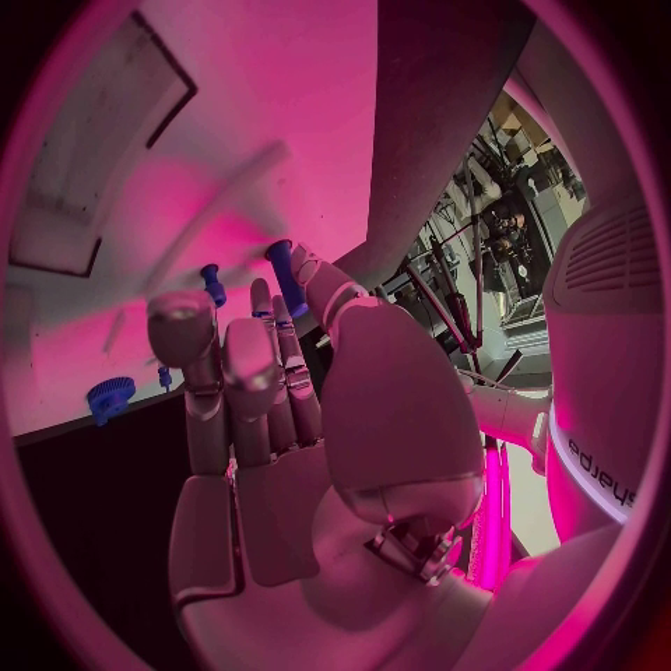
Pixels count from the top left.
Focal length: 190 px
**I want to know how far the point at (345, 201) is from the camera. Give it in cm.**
about 13.9 cm

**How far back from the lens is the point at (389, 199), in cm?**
about 17.2 cm

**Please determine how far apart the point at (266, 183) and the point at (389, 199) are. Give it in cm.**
about 14.1 cm

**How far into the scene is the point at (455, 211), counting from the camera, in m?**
about 2.210 m

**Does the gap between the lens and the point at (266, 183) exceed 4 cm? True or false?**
true

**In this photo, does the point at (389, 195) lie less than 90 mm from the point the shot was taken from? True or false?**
false

